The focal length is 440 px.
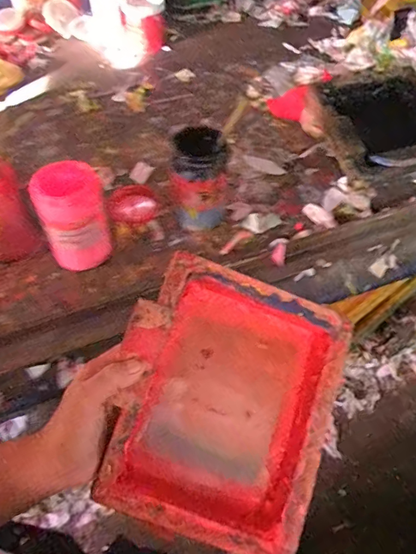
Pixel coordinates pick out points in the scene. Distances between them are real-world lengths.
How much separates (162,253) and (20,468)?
1.323ft

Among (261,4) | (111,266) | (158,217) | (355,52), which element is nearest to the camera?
(111,266)

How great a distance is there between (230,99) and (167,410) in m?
0.79

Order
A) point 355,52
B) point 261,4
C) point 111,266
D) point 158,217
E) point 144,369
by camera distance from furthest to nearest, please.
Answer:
point 261,4 → point 355,52 → point 158,217 → point 111,266 → point 144,369

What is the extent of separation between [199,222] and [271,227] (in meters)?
0.13

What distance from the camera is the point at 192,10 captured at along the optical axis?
4.080ft

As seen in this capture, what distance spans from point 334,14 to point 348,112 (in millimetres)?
593

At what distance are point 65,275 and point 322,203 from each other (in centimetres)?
48.1

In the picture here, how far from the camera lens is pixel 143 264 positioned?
738 millimetres

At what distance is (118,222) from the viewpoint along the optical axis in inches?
30.71

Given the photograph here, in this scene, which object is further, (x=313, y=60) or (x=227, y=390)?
(x=313, y=60)

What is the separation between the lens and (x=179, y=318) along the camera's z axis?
0.52 metres

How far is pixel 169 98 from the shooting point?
3.384 ft

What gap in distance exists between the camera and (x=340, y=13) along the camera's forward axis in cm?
128.8

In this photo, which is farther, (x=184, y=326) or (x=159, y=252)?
(x=159, y=252)

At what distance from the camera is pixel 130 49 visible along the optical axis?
1167 millimetres

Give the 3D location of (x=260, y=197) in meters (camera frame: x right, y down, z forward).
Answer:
(0.099, -0.154, 0.836)

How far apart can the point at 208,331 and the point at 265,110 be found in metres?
0.68

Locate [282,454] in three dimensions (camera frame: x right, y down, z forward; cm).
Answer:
(8.1, 19.5, 52.2)

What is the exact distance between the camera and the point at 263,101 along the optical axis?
1.02 metres

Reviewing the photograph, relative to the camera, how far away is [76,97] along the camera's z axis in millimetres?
1023

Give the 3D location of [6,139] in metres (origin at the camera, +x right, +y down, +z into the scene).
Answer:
(-0.446, -0.302, 0.909)

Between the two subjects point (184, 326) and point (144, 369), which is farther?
point (184, 326)
